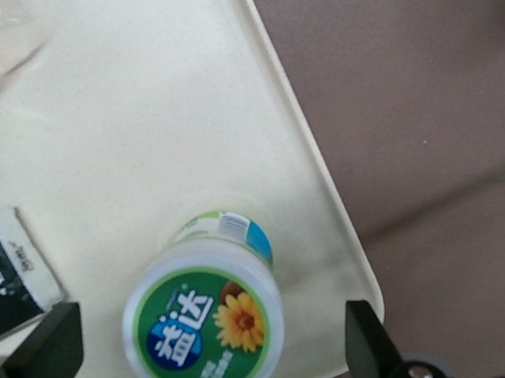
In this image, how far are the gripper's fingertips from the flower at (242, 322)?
1.3 centimetres.
